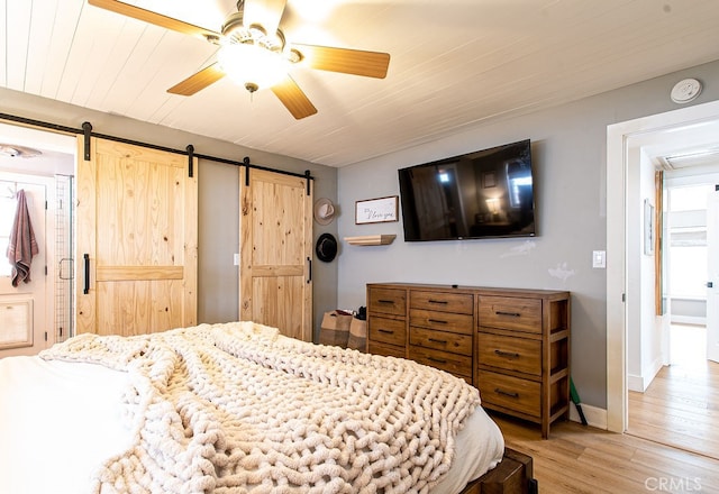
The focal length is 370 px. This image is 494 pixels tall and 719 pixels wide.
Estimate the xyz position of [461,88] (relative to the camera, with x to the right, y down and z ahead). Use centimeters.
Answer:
(68, -106, 246)

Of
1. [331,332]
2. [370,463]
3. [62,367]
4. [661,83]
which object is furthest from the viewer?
[331,332]

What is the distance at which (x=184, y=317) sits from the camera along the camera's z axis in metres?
3.18

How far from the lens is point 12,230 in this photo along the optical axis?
12.6ft

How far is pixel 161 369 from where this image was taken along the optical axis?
4.27ft

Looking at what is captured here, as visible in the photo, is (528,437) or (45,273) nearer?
(528,437)

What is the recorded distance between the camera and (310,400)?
1.10 meters

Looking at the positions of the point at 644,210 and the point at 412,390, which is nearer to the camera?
the point at 412,390

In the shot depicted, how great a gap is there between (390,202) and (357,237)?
1.72 feet

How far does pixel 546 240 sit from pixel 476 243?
1.87 feet

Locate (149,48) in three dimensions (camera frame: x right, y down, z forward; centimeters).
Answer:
(-115, -108, 200)

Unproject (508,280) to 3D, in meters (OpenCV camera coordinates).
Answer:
(1.21, 0.27, 2.99)

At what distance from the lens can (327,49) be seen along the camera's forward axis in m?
1.63

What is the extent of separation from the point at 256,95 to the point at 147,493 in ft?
8.03

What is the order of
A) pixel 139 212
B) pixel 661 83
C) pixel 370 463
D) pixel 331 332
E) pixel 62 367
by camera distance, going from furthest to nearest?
1. pixel 331 332
2. pixel 139 212
3. pixel 661 83
4. pixel 62 367
5. pixel 370 463

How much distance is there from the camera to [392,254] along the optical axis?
12.7 ft

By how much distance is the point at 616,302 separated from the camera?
2.44 metres

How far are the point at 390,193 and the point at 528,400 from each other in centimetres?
230

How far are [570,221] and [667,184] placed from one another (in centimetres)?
311

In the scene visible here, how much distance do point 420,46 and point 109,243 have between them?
265cm

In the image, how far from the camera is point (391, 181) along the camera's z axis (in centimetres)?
389

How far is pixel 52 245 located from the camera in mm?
4090

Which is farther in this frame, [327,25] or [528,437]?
[528,437]
